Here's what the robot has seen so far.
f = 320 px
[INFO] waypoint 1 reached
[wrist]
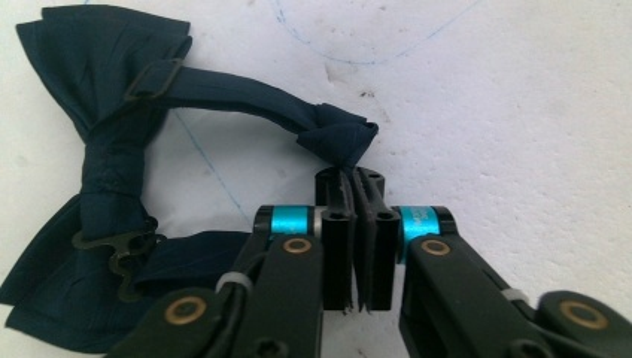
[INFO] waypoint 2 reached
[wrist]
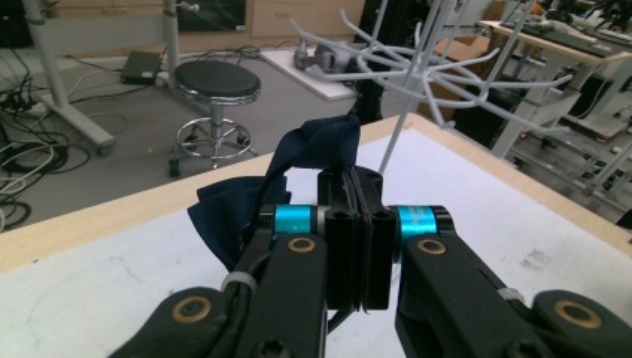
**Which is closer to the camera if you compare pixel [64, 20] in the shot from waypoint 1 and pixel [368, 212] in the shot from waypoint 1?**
Pixel [368, 212] in the shot from waypoint 1 is nearer.

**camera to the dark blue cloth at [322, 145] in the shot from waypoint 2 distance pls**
Close to 11.6 cm.

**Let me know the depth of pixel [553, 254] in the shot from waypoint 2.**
It's about 42.3 cm away.

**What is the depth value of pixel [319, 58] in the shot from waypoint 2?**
Depth: 237.1 cm.

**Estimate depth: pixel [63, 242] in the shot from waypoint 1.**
That's 9.7 cm.

